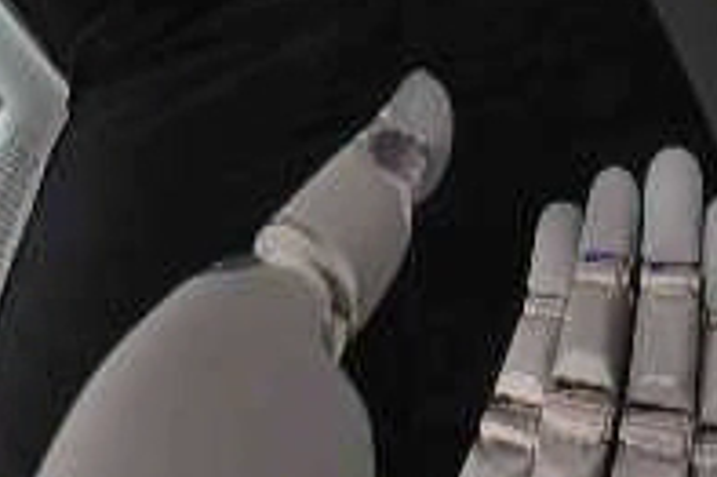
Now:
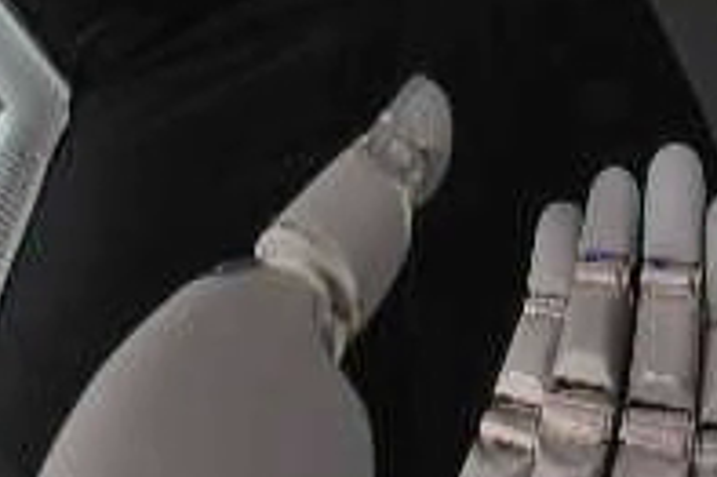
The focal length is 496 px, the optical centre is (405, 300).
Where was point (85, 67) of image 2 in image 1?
[84, 65]
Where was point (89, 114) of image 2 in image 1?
[88, 112]
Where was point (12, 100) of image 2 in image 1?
[11, 97]
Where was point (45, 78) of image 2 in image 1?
[45, 76]
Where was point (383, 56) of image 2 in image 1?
[382, 51]
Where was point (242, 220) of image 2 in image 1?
[241, 215]
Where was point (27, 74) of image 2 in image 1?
[27, 73]
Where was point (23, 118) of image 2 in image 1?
[22, 116]
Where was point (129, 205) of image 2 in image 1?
[128, 203]
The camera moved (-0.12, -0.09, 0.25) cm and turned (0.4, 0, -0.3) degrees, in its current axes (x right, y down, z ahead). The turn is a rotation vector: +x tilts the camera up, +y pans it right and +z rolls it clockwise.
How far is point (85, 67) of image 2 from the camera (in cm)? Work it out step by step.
Same point in image 1: (84, 65)
Lens distortion: too large to triangulate
Depth ≈ 158.5 cm
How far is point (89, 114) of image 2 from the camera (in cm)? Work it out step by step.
Same point in image 1: (88, 112)
Lens distortion: too large to triangulate
Depth ≈ 148.7 cm
